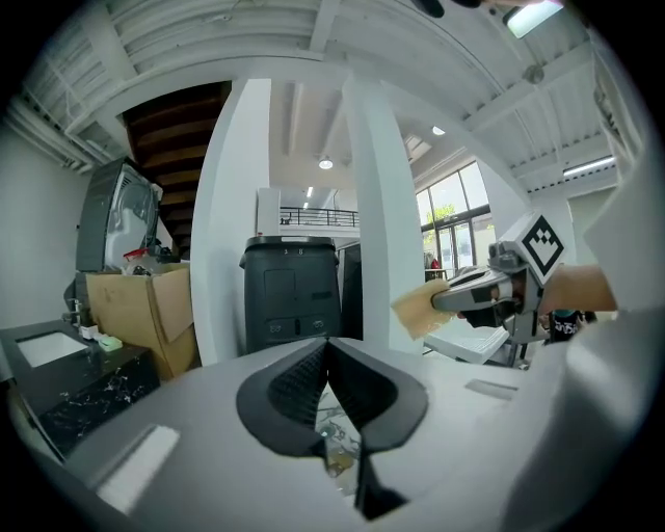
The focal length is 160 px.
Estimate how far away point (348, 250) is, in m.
1.219
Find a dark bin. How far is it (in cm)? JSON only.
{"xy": [292, 292], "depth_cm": 80.2}
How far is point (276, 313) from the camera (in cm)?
77.1
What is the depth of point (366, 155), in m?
0.709
